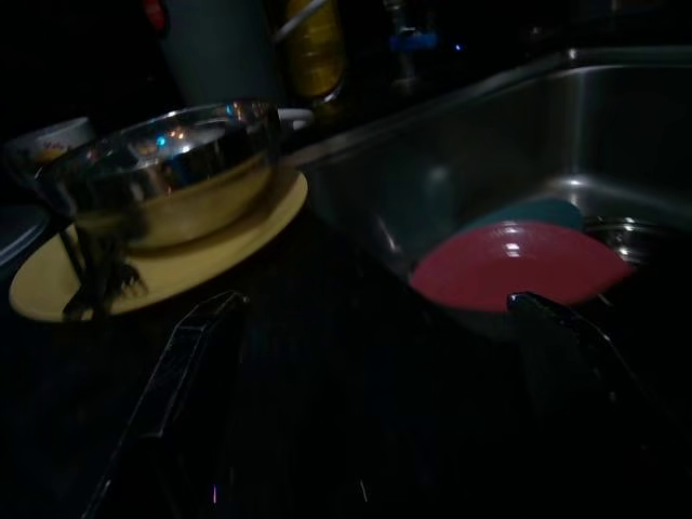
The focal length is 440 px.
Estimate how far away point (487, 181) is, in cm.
62.2
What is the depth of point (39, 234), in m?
0.394
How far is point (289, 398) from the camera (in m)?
0.176
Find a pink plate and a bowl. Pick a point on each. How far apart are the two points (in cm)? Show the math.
Pink plate: at (481, 265), depth ≈ 44.1 cm
Bowl: at (178, 175), depth ≈ 26.3 cm
Gap across the image ≈ 24.0 cm
Depth gap = 44.1 − 26.3 = 17.8 cm
Distance = √(gap across the image² + depth gap²) = √(24.0² + 17.8²) = 29.9 cm
